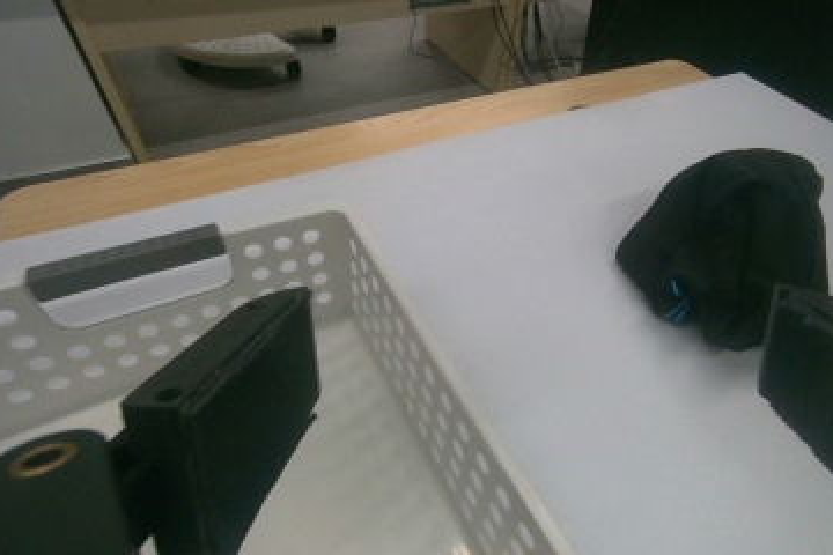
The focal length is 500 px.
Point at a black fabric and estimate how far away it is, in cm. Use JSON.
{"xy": [727, 237], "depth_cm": 30.5}
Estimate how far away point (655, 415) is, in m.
0.295
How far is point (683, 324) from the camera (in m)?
0.342
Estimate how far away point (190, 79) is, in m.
1.694
